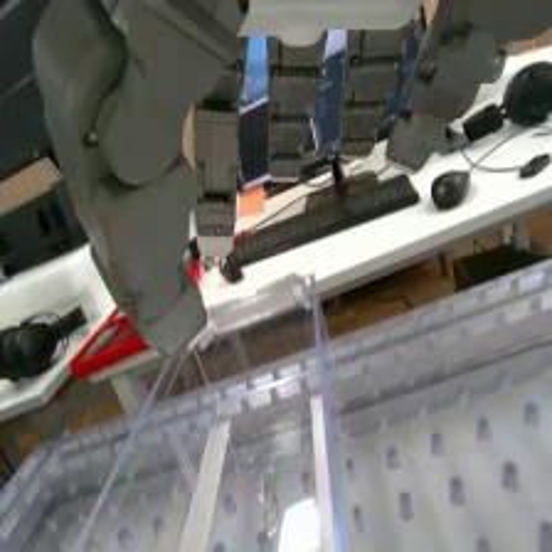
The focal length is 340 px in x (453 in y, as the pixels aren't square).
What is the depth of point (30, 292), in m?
0.85
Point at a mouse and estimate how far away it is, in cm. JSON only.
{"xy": [449, 190], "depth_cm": 58.1}
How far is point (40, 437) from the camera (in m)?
0.68
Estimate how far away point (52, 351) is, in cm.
71.1
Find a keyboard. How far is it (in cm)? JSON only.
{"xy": [324, 213], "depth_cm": 79.0}
